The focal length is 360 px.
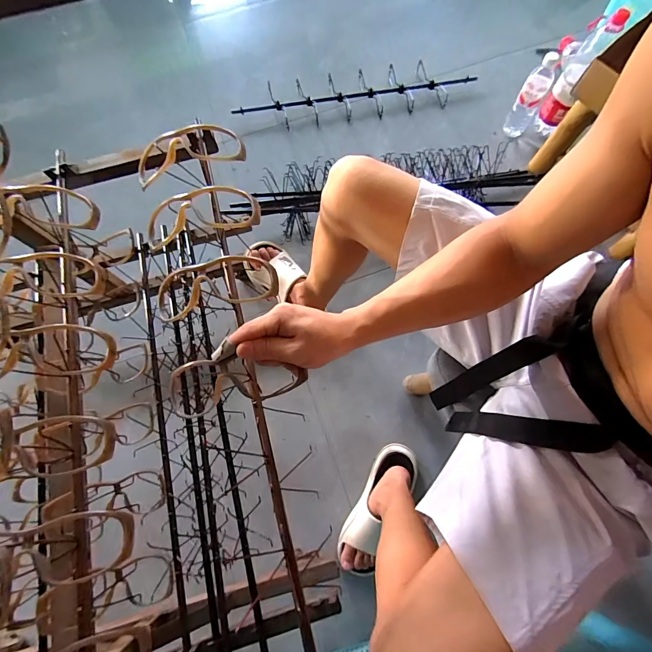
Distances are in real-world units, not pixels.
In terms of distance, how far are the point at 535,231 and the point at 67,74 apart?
63.06 inches

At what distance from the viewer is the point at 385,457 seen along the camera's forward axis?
714 mm

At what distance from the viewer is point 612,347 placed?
360mm

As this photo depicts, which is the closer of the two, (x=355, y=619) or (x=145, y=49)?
(x=355, y=619)

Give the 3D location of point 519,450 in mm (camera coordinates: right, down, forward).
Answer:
(230, 149, 426)

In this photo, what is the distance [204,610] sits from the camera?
560 mm

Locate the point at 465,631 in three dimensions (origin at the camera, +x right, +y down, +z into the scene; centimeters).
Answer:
(12.5, 27.4, 32.1)

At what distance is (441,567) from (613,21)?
3.557ft

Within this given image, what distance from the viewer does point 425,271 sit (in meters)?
0.38

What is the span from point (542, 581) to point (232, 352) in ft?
1.21

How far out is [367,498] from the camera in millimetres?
676

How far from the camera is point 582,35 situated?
3.244 ft

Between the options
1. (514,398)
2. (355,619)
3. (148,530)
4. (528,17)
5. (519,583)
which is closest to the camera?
(519,583)

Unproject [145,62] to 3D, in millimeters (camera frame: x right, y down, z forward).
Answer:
(-621, -903, 1227)

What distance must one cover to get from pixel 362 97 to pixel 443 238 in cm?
74.0

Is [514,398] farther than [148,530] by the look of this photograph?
No

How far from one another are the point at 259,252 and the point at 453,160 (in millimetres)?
520

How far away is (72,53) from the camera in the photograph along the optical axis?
45.81 inches

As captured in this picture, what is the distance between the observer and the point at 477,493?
41.6cm

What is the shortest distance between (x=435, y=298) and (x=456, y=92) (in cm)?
93.1

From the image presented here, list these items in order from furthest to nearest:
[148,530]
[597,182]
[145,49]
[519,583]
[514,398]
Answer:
[145,49] → [148,530] → [514,398] → [519,583] → [597,182]

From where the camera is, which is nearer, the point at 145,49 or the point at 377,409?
the point at 377,409

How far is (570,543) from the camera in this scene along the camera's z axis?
353 mm
